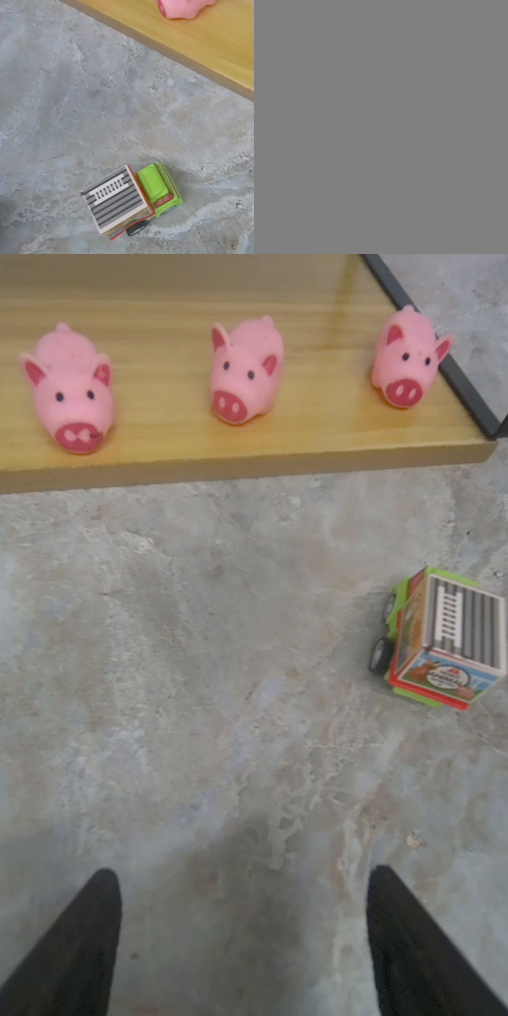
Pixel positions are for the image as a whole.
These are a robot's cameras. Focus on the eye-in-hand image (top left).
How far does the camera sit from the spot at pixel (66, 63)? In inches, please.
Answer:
Maybe 9.9 in.
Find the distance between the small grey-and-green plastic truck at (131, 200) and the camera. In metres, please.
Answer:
About 0.161 m.
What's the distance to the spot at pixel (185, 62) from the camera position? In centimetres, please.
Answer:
The spot at pixel (185, 62) sits about 22.3 cm away.
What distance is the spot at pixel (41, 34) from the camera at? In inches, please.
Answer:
Depth: 10.5 in.
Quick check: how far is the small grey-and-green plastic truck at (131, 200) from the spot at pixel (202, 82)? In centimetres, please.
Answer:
Roughly 10.2 cm in a straight line.
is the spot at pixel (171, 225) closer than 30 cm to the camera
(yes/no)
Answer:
Yes
